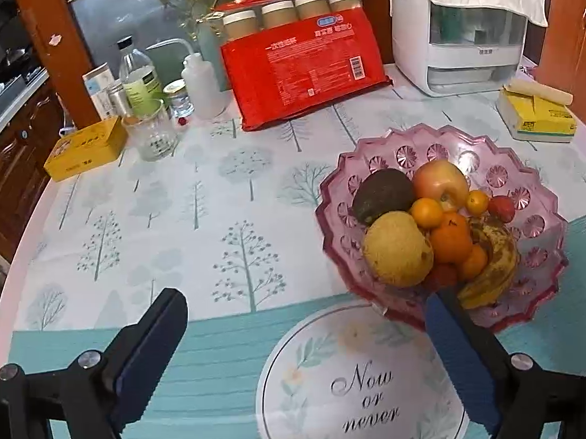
(1) Would you say the white appliance located at (462, 21) or the avocado located at (383, 193) is farther from the camera?
A) the avocado B) the white appliance
Solution: B) the white appliance
(2) farther from camera: the yellow tissue box located at (539, 114) or the yellow tin located at (85, 148)?
A) the yellow tissue box B) the yellow tin
Solution: B) the yellow tin
(3) Of the two, the apple located at (441, 181) and the spotted banana located at (497, 264), which is closest to the camera?
A) the apple B) the spotted banana
Solution: B) the spotted banana
(4) depth of the red package located at (304, 69)
A) 4.4 inches B) 19.8 inches C) 7.3 inches D) 12.0 inches
Solution: B) 19.8 inches
